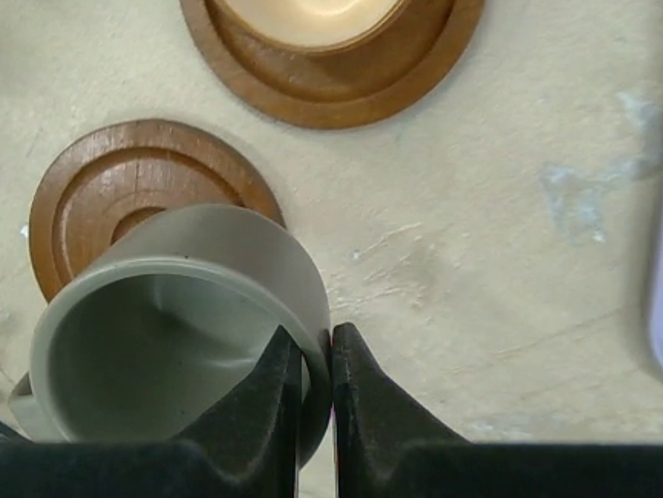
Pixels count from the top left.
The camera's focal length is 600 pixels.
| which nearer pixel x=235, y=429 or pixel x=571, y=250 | pixel x=235, y=429 |
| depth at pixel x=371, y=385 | 101 millimetres |
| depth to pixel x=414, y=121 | 231 millimetres |
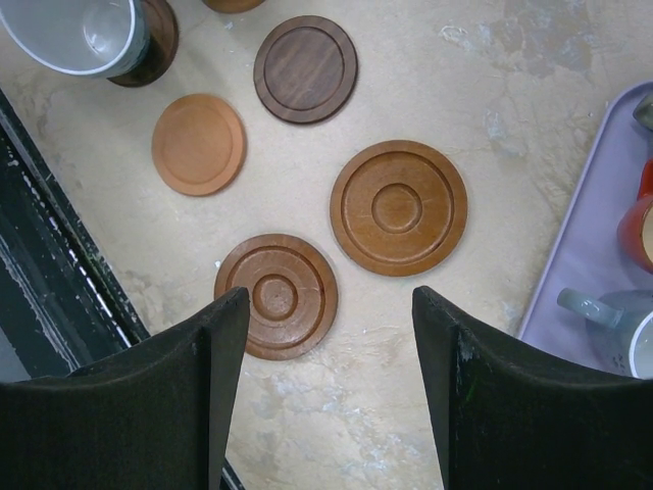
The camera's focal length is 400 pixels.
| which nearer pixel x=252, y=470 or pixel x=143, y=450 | pixel x=143, y=450 |
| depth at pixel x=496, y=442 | 73 millimetres |
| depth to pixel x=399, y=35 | 326 millimetres |
